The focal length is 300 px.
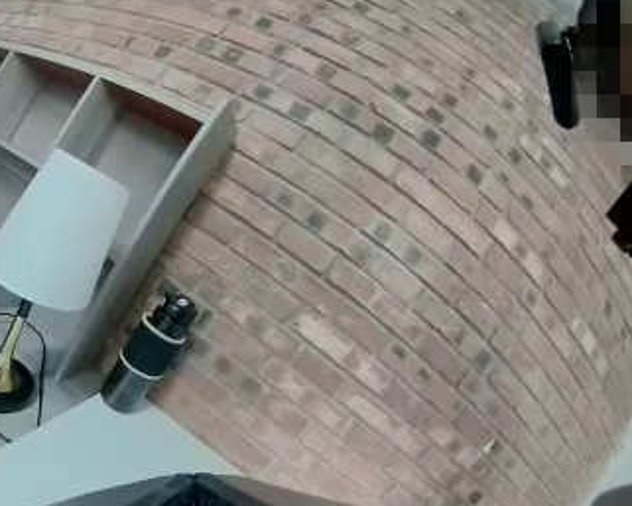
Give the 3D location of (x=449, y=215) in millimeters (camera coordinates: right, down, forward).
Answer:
(278, -82, 665)

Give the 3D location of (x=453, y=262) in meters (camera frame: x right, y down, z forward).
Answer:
(0.285, 0.012, 0.654)

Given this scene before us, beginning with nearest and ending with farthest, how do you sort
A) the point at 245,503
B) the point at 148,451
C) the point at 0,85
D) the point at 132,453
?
the point at 245,503 → the point at 132,453 → the point at 148,451 → the point at 0,85

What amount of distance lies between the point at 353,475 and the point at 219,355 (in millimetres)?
406

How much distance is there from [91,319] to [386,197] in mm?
615

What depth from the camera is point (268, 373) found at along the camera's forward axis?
0.572 meters

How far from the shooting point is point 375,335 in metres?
0.612

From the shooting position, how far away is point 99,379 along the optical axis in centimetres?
47.8

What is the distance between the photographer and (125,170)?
21.99 inches

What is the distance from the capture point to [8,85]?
0.445m

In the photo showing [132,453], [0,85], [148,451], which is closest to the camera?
[132,453]

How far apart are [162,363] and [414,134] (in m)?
0.686

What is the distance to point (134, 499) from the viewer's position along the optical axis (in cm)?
5.6

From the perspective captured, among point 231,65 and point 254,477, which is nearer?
point 254,477

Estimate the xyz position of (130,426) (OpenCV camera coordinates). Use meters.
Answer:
(-0.321, 0.315, 0.406)

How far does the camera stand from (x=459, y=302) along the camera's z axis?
64.7cm

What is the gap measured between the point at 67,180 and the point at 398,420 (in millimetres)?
718

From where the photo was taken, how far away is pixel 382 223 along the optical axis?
641mm

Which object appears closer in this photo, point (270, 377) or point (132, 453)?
point (132, 453)

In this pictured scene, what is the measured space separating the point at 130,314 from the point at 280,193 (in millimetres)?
408

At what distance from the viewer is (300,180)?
630 millimetres

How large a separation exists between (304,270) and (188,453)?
0.441m

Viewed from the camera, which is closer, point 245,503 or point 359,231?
point 245,503
